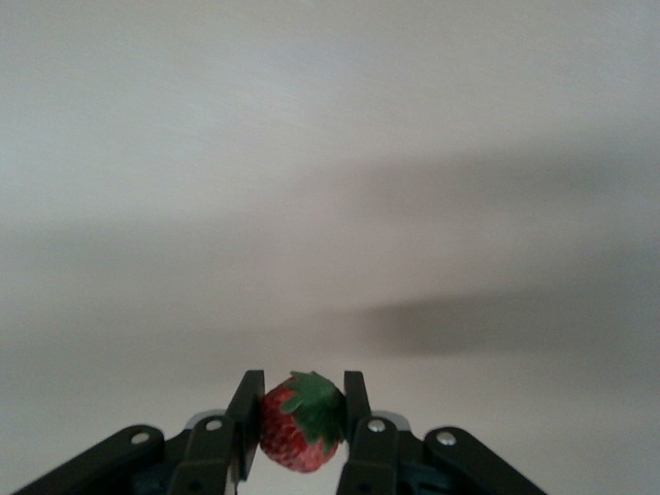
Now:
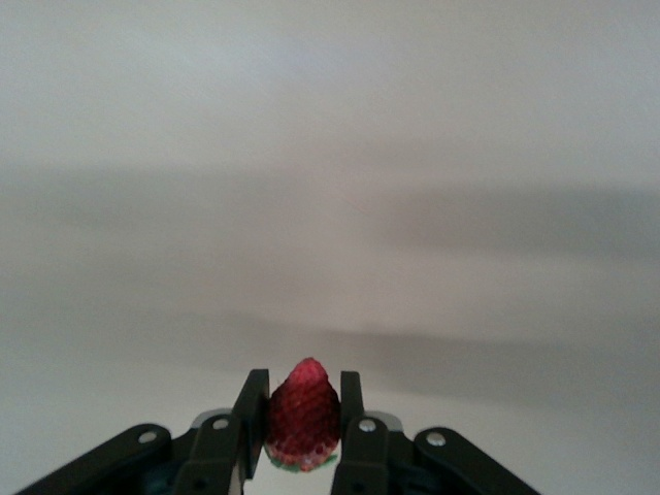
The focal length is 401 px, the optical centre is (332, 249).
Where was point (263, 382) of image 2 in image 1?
on the gripper
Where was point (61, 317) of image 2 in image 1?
[390, 408]
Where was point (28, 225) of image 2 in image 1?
[361, 330]
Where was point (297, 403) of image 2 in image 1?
moved
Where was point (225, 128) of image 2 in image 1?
[577, 210]
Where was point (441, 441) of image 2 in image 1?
on the gripper
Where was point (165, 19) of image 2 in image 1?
[517, 124]
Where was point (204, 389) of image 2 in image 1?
[542, 452]
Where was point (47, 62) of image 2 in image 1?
[392, 182]
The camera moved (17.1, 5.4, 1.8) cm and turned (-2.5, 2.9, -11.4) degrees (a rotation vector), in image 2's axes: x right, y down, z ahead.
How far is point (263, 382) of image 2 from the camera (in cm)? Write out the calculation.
In image 1: it moves with the camera, so can't triangulate
Depth by eye ≈ 14.9 cm
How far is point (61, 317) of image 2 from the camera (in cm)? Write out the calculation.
In image 1: (390, 408)
Lens distortion: small
With the camera's turn undone = (390, 408) rotated by (2.5, -2.9, 11.4) degrees = (339, 394)
Shift in x = 339 - 61 = 278 px
Pixels from centre = 339 - 332 = 7 px
Depth = (focal length * move right - pixels from centre * move ahead) / shift = (401 * 17.1 - 7 * 1.8) / 278 = (6857.1 - 12.6) / 278 = 6844.5 / 278 = 24.6 cm
